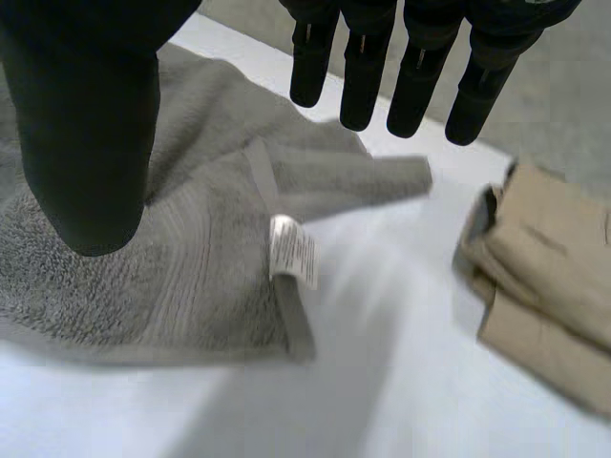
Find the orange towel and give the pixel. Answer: not in this picture
